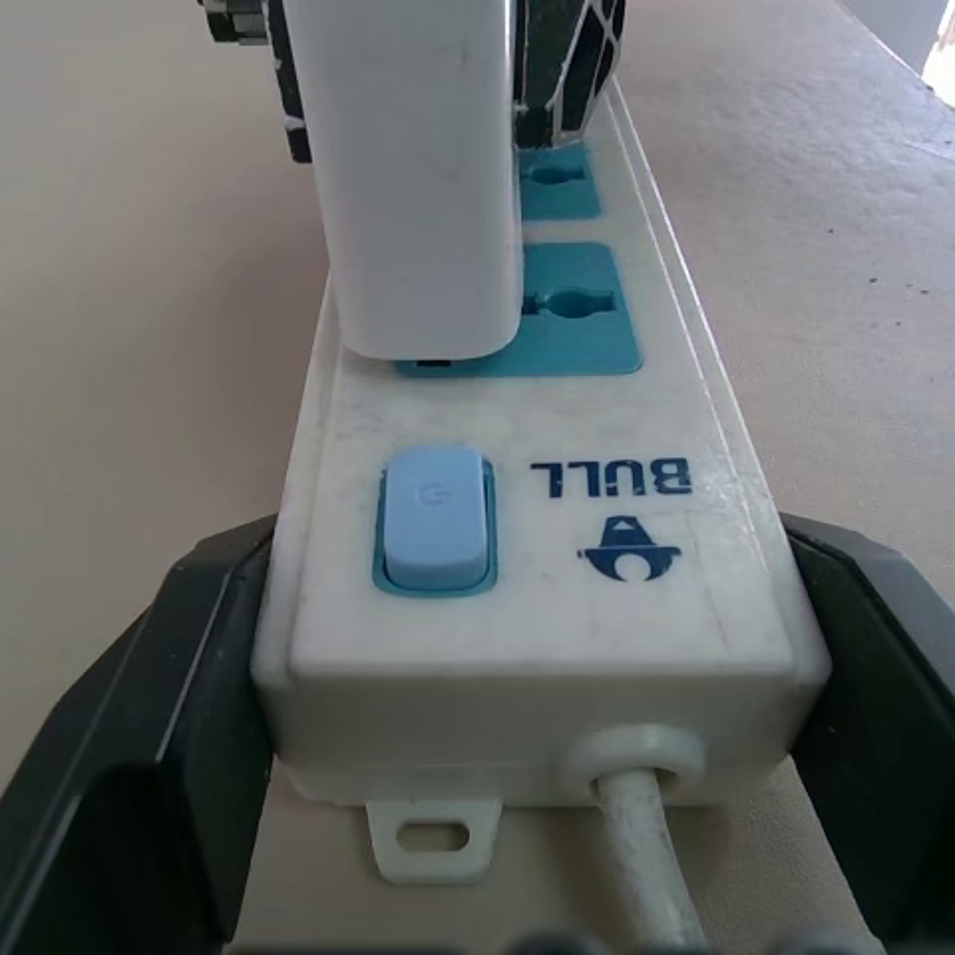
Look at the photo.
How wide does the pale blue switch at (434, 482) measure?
1.1 cm
